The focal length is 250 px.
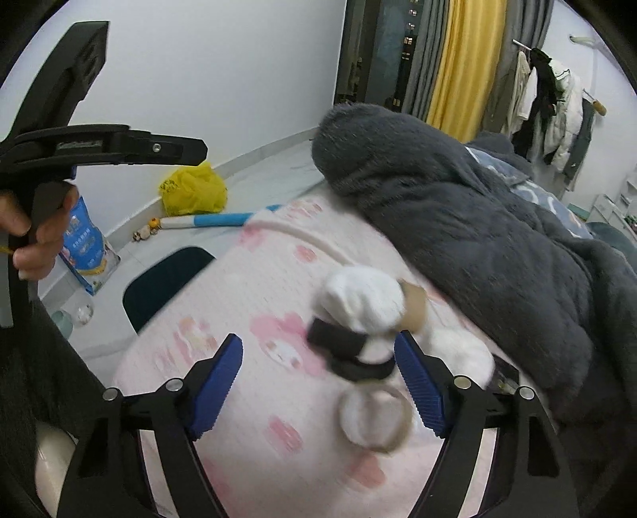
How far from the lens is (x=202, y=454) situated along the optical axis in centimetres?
11.9

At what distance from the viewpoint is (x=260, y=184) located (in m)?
1.275

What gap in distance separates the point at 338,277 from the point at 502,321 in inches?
7.31

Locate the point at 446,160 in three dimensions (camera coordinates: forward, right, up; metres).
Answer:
(0.260, 0.164, 0.139)

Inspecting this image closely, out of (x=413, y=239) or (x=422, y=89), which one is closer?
(x=413, y=239)

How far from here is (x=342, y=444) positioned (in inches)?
5.42

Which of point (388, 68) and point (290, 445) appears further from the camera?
point (388, 68)

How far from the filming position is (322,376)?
174 mm

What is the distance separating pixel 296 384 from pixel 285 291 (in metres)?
0.090

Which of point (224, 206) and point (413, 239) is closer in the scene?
point (413, 239)

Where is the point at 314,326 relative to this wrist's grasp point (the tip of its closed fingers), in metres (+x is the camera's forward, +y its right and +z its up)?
(0.062, -0.004, -0.009)

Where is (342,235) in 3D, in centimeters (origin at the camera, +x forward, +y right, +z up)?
(28.9, 2.8, 4.0)

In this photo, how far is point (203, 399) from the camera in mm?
67

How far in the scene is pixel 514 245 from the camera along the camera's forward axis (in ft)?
0.747

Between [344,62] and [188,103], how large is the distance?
5.418ft

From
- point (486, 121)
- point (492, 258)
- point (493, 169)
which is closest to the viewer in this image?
point (492, 258)

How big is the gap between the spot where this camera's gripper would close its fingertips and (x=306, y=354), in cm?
6.5

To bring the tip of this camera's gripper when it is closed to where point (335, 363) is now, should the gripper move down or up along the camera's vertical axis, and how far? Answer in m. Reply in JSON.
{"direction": "down", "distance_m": 0.037}

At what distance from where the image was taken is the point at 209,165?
1019 mm

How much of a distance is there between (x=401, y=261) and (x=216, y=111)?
4.109ft

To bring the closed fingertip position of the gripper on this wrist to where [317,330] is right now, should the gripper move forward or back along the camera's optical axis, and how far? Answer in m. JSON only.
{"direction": "forward", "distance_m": 0.060}

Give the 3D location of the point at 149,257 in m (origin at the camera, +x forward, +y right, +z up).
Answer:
(0.830, -0.689, 0.047)

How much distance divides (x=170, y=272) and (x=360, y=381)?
1.608ft

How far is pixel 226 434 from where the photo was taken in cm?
13.2

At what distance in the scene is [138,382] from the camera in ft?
0.485

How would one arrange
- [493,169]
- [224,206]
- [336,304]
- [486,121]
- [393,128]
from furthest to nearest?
1. [486,121]
2. [224,206]
3. [493,169]
4. [393,128]
5. [336,304]

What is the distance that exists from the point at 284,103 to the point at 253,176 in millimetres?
641
